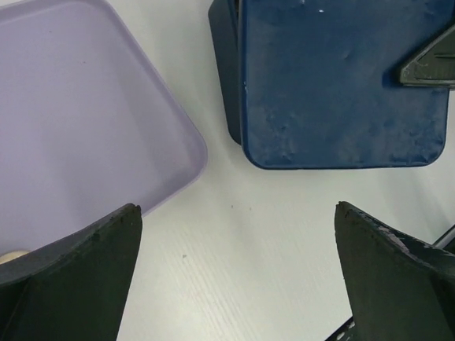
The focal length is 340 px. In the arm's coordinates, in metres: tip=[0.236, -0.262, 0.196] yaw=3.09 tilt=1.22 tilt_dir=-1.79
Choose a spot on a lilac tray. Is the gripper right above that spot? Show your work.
Lilac tray: pixel (51, 137)
Going straight down, the gripper lands at: (155, 244)
Error right in the image ~ -0.096 m
Error up in the image ~ 0.089 m
Image right, in the arm's axes = (cos(yaw), sin(yaw)) = (cos(3.09), sin(3.09)) = (-0.999, 0.052)
Image up, in the arm's axes = (-sin(yaw), cos(yaw)) = (-0.052, -0.999)
Move = error right * image right + error up * image up = -0.096 * (-0.999, 0.052) + 0.089 * (-0.052, -0.999) = (0.091, -0.094) m
New position = tip + move = (0.236, -0.262) + (0.091, -0.094) = (0.327, -0.356) m
Distance to move = sqrt(0.091**2 + (-0.094)**2) = 0.131 m
Lined up (within 0.02 m)? 0.131 >= 0.02, so no
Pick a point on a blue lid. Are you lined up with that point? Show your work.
Blue lid: pixel (332, 31)
Going straight down, the gripper lands at: (155, 244)
Error right in the image ~ 0.103 m
Error up in the image ~ 0.161 m
Image right, in the arm's axes = (cos(yaw), sin(yaw)) = (cos(3.09), sin(3.09)) = (-0.999, 0.052)
Image up, in the arm's axes = (-sin(yaw), cos(yaw)) = (-0.052, -0.999)
Move = error right * image right + error up * image up = 0.103 * (-0.999, 0.052) + 0.161 * (-0.052, -0.999) = (-0.111, -0.155) m
New position = tip + move = (0.236, -0.262) + (-0.111, -0.155) = (0.125, -0.417) m
Distance to move = sqrt((-0.111)**2 + (-0.155)**2) = 0.191 m
Lined up (within 0.02 m)? 0.191 >= 0.02, so no
